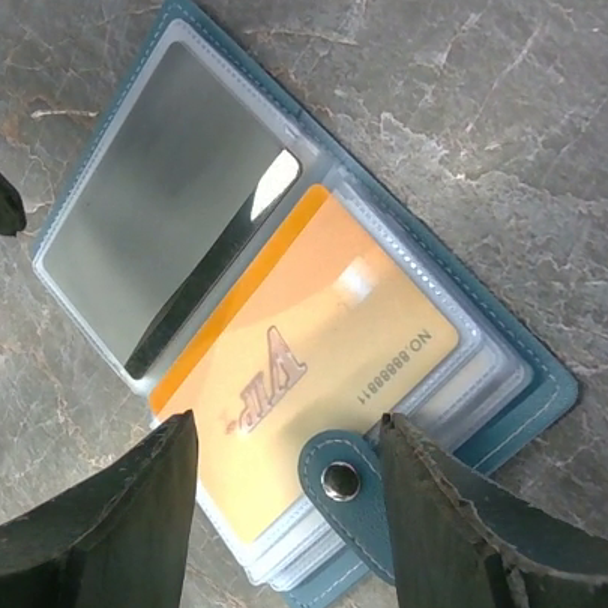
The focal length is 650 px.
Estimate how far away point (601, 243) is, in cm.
14.1
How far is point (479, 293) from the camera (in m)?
0.15
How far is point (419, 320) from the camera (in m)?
0.15
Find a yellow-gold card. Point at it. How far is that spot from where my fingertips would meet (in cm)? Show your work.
Where the fingertips would meet: at (287, 426), depth ≈ 15.0 cm
Yellow-gold card: at (322, 340), depth ≈ 16.1 cm
Forward = object depth − fingertip depth = 16.1 − 15.0 = 1.1 cm
Right of the fingertips ≈ 0.9 cm
Down from the fingertips ≈ -2.0 cm
Total distance = √(forward² + right² + down²) = √(1.1² + 0.9² + (-2.0)²) = 2.5 cm
